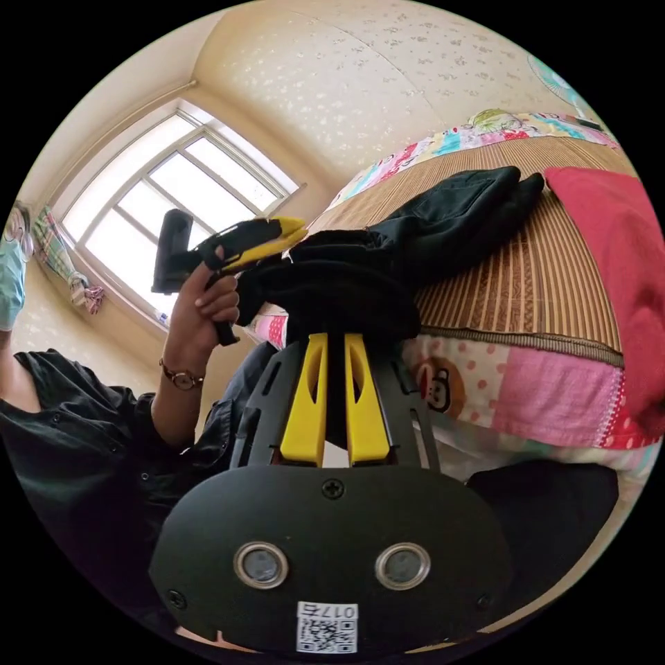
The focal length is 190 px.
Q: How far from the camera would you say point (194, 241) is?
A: 4.1 ft
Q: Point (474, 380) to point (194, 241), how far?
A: 6.3 ft
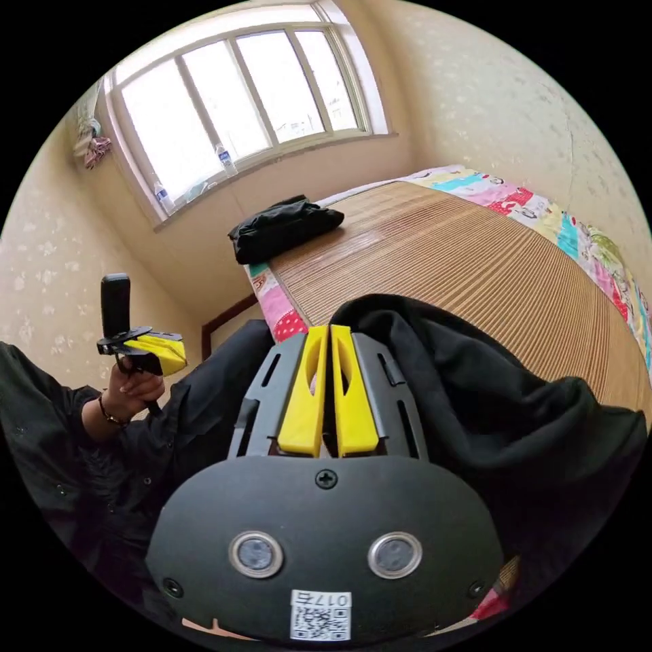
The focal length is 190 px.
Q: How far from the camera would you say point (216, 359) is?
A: 0.9 ft
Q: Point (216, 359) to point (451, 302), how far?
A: 1.2 ft
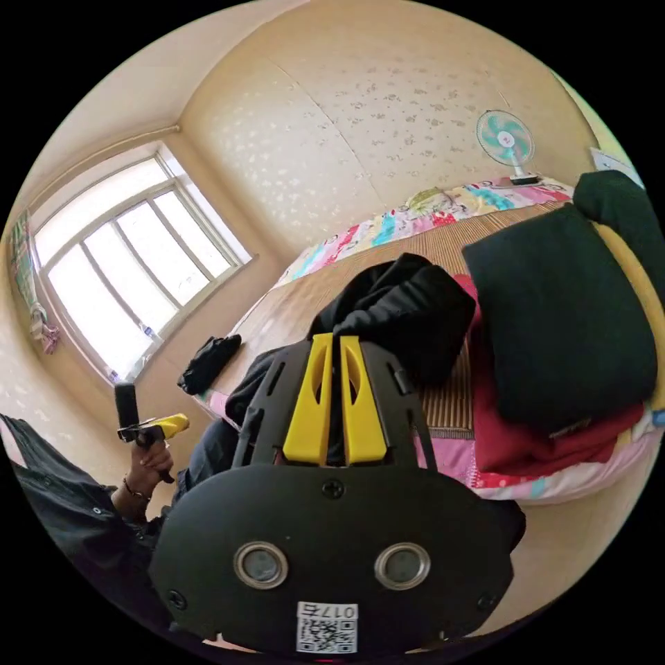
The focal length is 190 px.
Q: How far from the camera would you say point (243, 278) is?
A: 5.6 ft
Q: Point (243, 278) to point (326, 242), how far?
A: 2.8 ft
